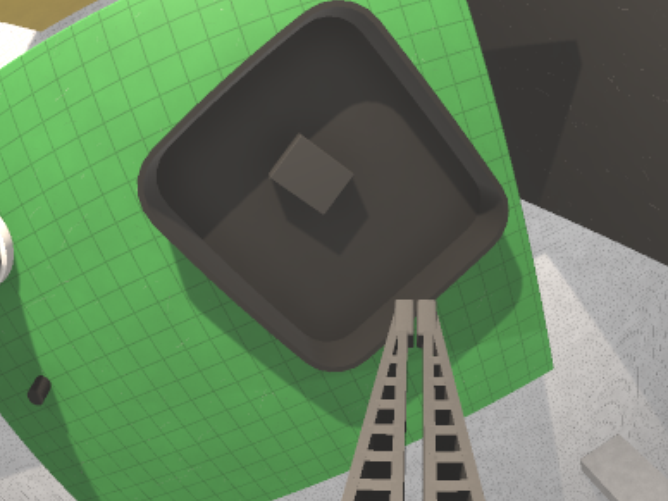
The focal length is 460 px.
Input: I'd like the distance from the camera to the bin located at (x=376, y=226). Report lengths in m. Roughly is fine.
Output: about 0.46 meters
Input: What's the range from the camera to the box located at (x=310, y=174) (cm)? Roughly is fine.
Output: about 41 centimeters
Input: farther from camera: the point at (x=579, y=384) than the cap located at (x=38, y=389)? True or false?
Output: true
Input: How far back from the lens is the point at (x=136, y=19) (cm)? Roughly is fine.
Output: about 36 centimeters
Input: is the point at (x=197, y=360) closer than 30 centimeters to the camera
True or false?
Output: false
